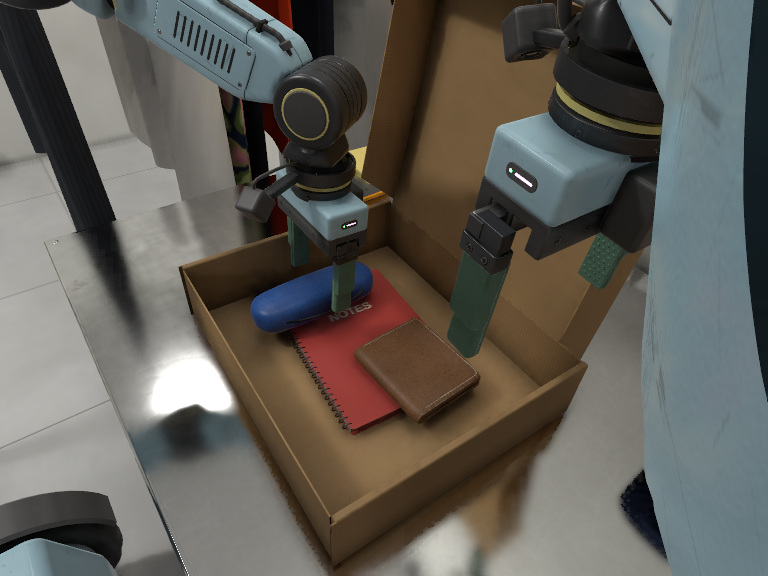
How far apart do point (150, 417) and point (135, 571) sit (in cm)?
80.0

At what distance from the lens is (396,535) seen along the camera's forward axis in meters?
0.46

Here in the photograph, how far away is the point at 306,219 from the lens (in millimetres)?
535

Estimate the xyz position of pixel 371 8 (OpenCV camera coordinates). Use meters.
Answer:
(-0.025, -0.563, 1.048)

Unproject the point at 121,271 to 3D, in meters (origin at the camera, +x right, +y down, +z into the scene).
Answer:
(-0.354, -0.022, 0.701)

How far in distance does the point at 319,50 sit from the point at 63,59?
1.74 metres

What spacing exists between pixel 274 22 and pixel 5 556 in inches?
33.56

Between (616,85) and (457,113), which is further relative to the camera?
(457,113)

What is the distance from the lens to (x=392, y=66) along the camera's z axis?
589 millimetres

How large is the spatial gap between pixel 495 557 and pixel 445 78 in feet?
1.62

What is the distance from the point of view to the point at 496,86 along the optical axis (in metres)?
0.54

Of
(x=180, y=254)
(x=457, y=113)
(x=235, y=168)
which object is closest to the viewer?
(x=457, y=113)

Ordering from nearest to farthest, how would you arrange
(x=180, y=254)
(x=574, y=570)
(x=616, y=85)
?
(x=616, y=85)
(x=574, y=570)
(x=180, y=254)

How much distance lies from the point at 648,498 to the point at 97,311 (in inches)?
25.48

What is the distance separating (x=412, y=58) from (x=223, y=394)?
43.3 centimetres

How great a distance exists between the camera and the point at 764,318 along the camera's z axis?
0.169ft

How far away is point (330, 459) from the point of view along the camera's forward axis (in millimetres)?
508

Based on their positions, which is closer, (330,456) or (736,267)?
(736,267)

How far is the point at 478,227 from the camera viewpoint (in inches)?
9.78

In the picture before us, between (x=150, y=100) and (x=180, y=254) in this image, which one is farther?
(x=150, y=100)

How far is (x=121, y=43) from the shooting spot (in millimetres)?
1088

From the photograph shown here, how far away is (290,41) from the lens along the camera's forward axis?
17.59 inches

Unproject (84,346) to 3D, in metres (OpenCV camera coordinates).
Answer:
(-0.902, 0.176, 1.566)
